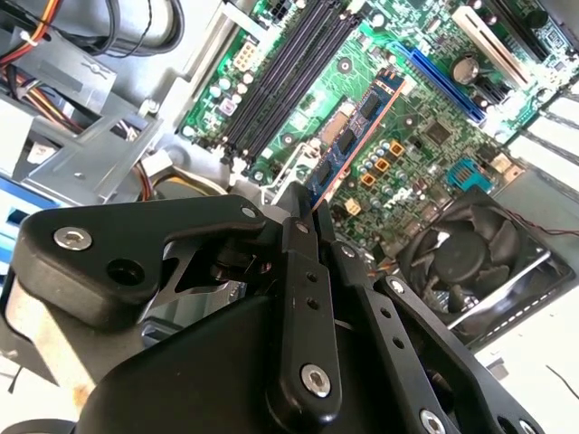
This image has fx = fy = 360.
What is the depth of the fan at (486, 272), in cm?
27.5
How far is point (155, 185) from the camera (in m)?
0.315
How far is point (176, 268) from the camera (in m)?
0.093
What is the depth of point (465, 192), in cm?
29.2
